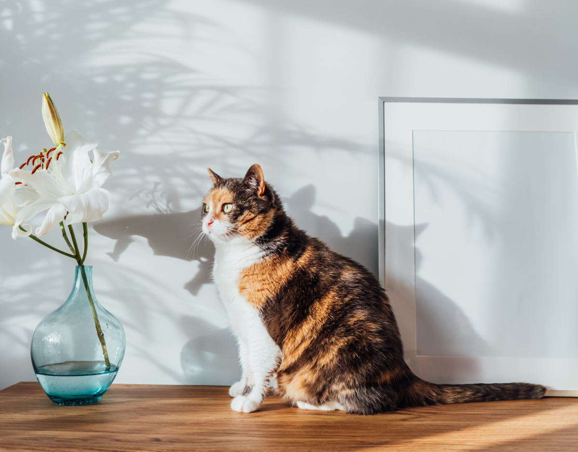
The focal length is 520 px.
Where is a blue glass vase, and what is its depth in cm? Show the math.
Location: (77, 346)
Opposite edges: (69, 404), (90, 267)
Size in the image = sqrt((90 - 69)^2 + (404 - 267)^2) = 139 px
Real size ≈ 20.1 cm
Distance from the camera = focal length * real size / size in the image = 520 * 20.1 / 139 = 75.2 cm
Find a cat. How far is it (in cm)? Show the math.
Location: (312, 315)
Opposite edges: (201, 215), (423, 405)
Size in the image = sqrt((423 - 201)^2 + (405 - 215)^2) = 292 px
Real size ≈ 41.9 cm
Distance from the camera = focal length * real size / size in the image = 520 * 41.9 / 292 = 74.6 cm
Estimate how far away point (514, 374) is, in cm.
83.0
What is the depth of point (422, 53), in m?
0.90
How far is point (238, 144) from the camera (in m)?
0.91
